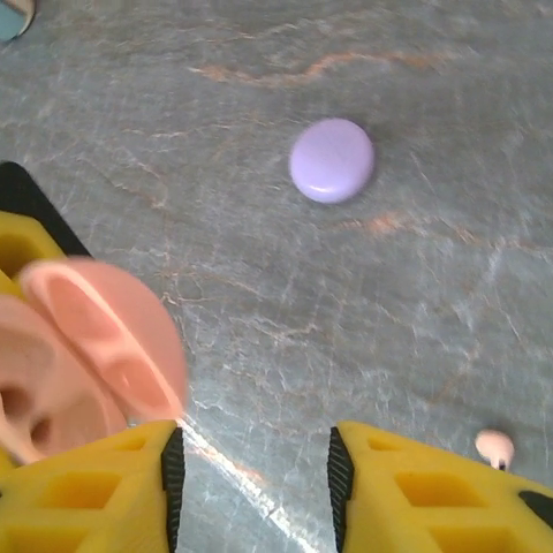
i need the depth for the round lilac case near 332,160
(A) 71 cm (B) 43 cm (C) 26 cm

C

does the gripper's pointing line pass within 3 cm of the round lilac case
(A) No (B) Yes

A

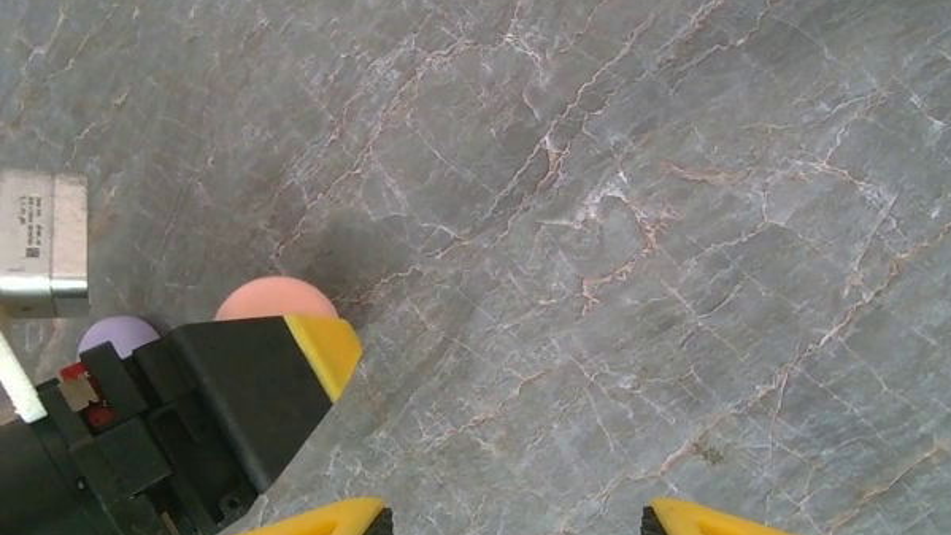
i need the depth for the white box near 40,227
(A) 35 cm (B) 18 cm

B

